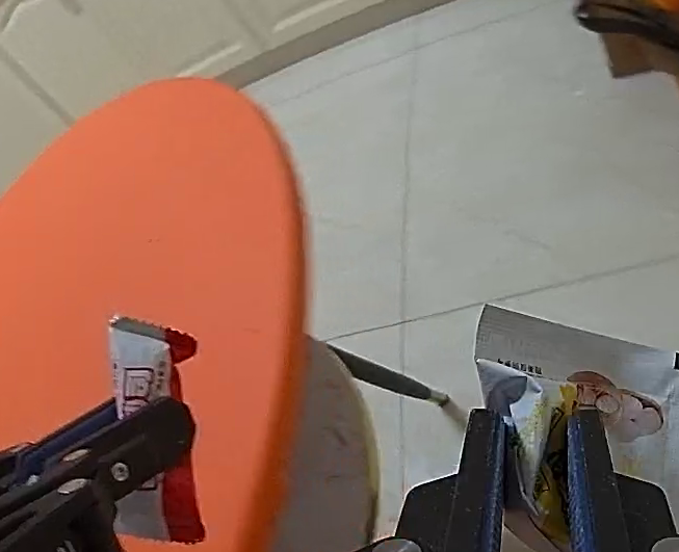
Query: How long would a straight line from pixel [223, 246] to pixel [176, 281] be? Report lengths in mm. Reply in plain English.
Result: Straight-line distance, pixel [223, 246] to pixel [176, 281]: 32 millimetres.
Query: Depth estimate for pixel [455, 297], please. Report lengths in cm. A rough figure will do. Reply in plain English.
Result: Seen from the camera, pixel [455, 297] lies at a depth of 112 centimetres.
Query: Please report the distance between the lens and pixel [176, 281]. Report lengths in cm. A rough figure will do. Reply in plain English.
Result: Relative to the camera, pixel [176, 281] sits at a depth of 32 centimetres.
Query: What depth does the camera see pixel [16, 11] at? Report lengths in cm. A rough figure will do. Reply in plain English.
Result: From where the picture was taken, pixel [16, 11] is about 176 centimetres away.
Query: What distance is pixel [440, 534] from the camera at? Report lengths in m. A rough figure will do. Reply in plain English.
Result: Looking through the camera, pixel [440, 534] is about 0.08 metres away.
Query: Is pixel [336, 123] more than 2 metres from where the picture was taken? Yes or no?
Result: No
